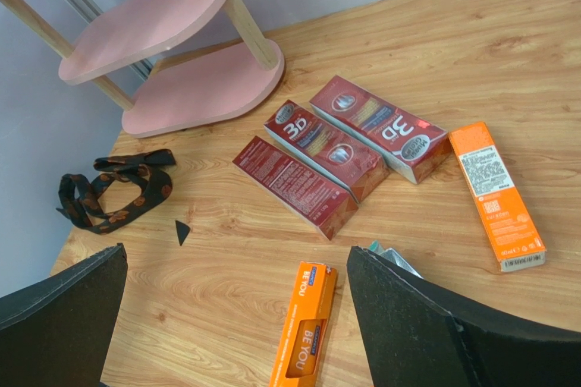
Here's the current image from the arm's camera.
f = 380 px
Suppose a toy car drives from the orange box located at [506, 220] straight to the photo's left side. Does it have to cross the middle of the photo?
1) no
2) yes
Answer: 2
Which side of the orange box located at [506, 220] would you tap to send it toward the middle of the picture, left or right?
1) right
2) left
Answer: 1
